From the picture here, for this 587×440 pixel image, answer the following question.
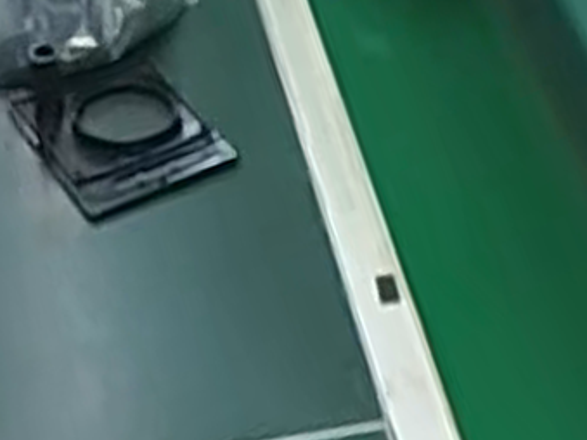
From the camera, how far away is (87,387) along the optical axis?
0.87 metres

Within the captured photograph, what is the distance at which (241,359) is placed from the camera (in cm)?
87.7

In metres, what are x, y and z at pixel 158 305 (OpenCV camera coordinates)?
(-0.086, 0.055, 0.913)

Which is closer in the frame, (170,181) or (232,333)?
(232,333)

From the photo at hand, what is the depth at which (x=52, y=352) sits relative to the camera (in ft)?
2.93

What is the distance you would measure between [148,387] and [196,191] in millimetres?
182

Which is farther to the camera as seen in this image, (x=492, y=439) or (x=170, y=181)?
(x=492, y=439)

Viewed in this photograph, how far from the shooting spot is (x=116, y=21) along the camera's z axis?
1.07 metres

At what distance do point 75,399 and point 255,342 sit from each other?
0.11 metres

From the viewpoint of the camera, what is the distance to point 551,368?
1.16 m

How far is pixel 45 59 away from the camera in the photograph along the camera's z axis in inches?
40.68

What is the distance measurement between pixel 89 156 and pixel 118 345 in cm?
18.1

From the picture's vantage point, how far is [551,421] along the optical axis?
1.14 meters

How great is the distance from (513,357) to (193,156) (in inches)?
13.67

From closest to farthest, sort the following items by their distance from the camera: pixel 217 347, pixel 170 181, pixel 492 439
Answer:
pixel 217 347, pixel 170 181, pixel 492 439

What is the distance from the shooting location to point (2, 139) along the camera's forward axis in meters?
1.04

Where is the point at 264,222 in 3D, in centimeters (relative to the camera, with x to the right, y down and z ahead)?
(-2.0, 0.1, 96.5)

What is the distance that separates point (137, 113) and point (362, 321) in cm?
26.1

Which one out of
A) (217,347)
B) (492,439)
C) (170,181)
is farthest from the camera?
(492,439)

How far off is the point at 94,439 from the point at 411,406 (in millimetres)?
194

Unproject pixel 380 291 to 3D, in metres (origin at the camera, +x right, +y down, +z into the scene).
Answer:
(0.060, 0.049, 0.939)

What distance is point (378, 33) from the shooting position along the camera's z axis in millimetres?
1251
